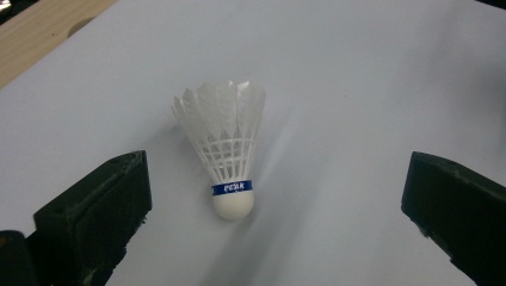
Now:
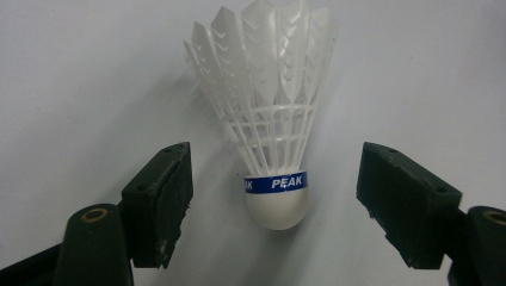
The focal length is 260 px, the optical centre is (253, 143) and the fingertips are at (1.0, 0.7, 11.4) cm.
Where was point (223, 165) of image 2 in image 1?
[202, 180]
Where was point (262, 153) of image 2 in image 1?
[218, 169]
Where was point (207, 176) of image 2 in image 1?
[190, 188]
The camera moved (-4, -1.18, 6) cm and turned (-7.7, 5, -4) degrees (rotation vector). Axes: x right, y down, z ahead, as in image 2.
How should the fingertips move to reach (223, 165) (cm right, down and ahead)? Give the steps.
In image 1: (202, 180)
Lens distortion: small
Corrected for the turn = (202, 180) rotated by (7.7, -5, 4) degrees = (177, 141)
Parallax in x = 177 - 223 = -46 px
Pixels from centre = 177 - 253 = -76 px
Depth = (focal length * move right - pixels from centre * move ahead) / parallax = (260 * (-4) - (-76) * 6) / (-46) = (-1040 - (-456)) / (-46) = -584 / (-46) = 12.7 cm
Right of the camera = (x - centre x) * depth / focal length = (223 - 253) * 12.7 / 260 = -1.5 cm
Down from the camera = (y - centre y) * depth / focal length = (165 - 143) * 12.7 / 260 = 1.1 cm
From the fingertips = (right, down, depth) - fingertips = (-1.5, 1.1, 12.7) - (1.0, 0.7, 11.4) = (-2.5, 0.4, 1.3) cm
Would the fingertips close on that exact spot? maybe
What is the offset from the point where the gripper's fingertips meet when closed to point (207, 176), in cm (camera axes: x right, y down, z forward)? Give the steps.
In image 1: (190, 188)
Lens distortion: small
Corrected for the turn = (190, 188) rotated by (7.7, -5, 4) degrees = (165, 148)
Parallax in x = 165 - 207 = -42 px
Pixels from centre = 165 - 253 = -88 px
Depth = (focal length * move right - pixels from centre * move ahead) / parallax = (260 * (-4) - (-88) * 6) / (-42) = (-1040 - (-528)) / (-42) = -512 / (-42) = 12.2 cm
Right of the camera = (x - centre x) * depth / focal length = (207 - 253) * 12.2 / 260 = -2.2 cm
Down from the camera = (y - centre y) * depth / focal length = (176 - 143) * 12.2 / 260 = 1.5 cm
From the fingertips = (right, down, depth) - fingertips = (-2.2, 1.5, 12.2) - (1.0, 0.7, 11.4) = (-3.2, 0.8, 0.8) cm
Would the fingertips close on that exact spot? maybe
